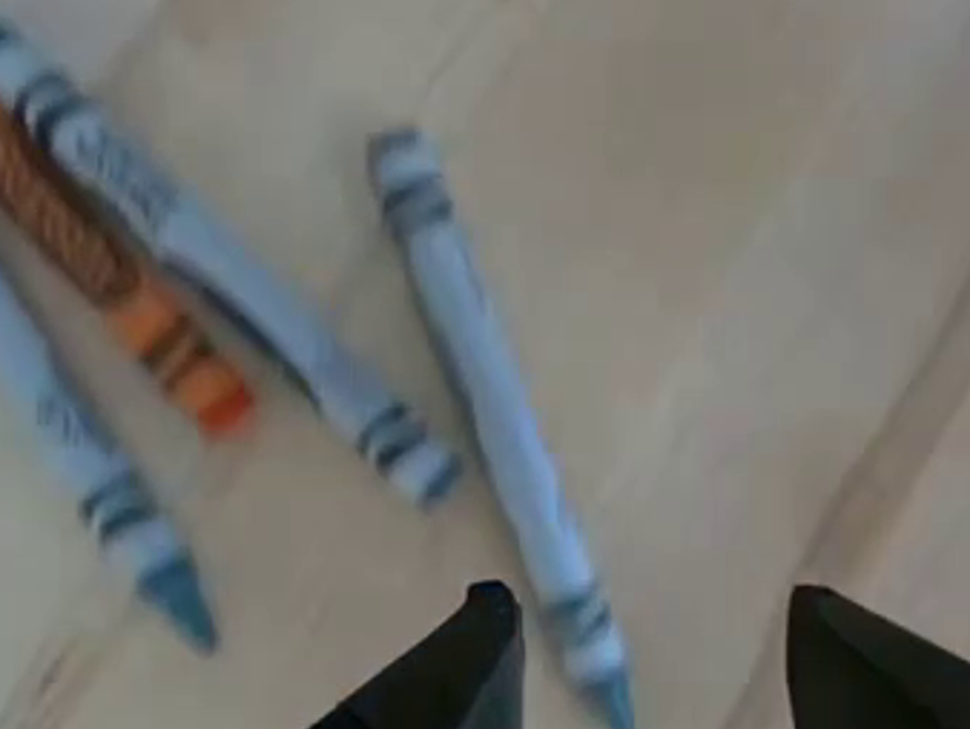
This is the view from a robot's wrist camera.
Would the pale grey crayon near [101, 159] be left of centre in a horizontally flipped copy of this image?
No
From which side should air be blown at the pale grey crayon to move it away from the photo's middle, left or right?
Right
